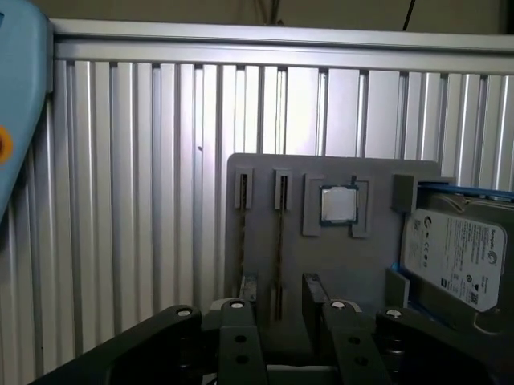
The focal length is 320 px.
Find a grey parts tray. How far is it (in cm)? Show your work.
Position in the image: (352, 253)
Endpoints: (226, 251), (399, 256)
Size in pixels = sqrt((399 - 226)^2 + (256 - 251)^2) = 173 px
Real size ≈ 17.0 cm
Depth = focal length * real size / size in pixels = 320 * 17.0 / 173 = 31.4 cm
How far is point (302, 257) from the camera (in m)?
0.309
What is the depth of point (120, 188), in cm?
30.7
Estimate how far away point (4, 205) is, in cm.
27.8
